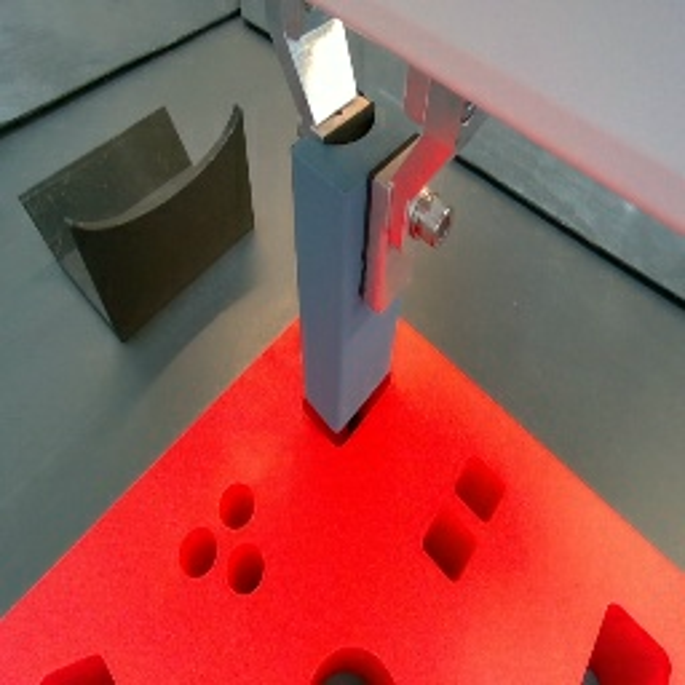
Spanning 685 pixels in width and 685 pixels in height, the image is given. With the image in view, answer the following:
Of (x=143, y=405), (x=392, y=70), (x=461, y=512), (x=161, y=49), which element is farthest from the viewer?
(x=161, y=49)

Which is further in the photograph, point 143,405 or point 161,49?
point 161,49

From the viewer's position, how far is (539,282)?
1.026 feet

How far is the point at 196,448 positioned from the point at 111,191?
0.203 metres

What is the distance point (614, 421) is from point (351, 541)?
0.629 ft

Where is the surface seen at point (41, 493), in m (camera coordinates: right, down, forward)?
(-0.159, 0.060, 0.225)

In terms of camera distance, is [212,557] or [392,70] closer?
[212,557]

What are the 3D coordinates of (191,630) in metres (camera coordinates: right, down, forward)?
(-0.053, 0.079, 0.153)

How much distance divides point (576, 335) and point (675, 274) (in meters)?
0.090

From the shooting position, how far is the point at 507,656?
0.503 ft

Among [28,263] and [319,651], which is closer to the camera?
[319,651]

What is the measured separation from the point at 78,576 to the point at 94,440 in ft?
0.306

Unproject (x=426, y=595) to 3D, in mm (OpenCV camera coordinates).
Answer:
(36, 73, 162)

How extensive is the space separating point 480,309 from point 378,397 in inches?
5.17

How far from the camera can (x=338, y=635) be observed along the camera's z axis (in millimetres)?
155

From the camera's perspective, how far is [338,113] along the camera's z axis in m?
0.129

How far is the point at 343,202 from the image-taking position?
11.6 cm

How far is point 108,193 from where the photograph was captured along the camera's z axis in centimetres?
31.0

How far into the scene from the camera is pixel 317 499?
17.9cm

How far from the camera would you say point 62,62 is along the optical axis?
1.384 ft

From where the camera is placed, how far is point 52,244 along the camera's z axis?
0.954 ft

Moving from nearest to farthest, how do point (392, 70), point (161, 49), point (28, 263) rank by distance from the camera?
point (28, 263) → point (392, 70) → point (161, 49)

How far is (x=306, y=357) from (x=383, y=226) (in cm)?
7.3
